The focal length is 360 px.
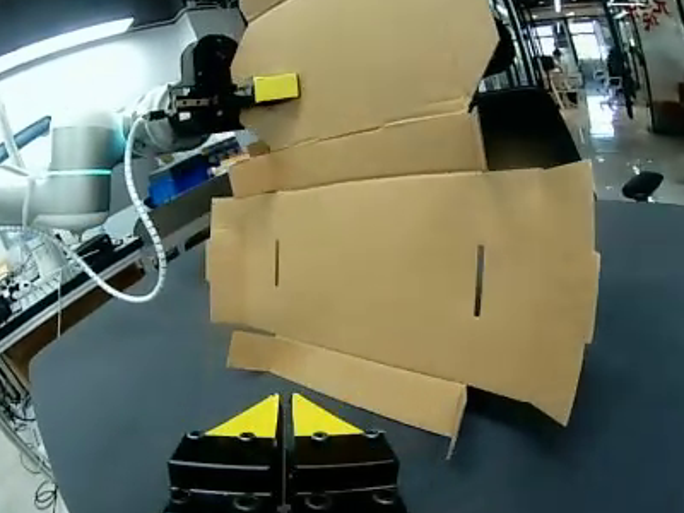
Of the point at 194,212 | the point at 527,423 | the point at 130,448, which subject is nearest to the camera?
the point at 527,423

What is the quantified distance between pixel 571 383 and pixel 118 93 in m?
3.79

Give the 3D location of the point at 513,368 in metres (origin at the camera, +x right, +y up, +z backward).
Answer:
(0.103, -0.063, -0.188)

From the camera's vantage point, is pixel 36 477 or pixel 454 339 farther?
pixel 36 477

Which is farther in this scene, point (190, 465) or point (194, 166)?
point (194, 166)

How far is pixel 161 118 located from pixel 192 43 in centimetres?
9.6

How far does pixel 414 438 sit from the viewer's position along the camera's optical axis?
0.22 m

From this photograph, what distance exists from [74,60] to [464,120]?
375.3 centimetres

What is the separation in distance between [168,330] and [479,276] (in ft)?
1.39

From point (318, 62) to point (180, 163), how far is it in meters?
2.16

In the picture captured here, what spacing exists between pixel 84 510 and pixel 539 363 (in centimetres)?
35.7

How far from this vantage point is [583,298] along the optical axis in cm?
15.2

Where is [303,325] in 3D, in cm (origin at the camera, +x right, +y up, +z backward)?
(-3.4, -6.1, -31.5)

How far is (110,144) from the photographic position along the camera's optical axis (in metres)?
0.38

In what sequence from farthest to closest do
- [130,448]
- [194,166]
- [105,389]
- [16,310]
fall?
[194,166] > [16,310] > [105,389] > [130,448]

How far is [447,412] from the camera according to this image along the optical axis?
0.22 metres

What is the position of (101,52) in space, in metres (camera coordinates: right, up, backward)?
(-2.240, 2.068, -2.521)

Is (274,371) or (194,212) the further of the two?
(194,212)

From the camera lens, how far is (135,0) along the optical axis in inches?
100.87

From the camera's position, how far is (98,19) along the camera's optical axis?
232.2cm

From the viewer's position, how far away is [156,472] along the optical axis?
22.8 centimetres

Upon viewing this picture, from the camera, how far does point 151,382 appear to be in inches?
13.86

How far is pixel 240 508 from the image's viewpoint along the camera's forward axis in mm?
59
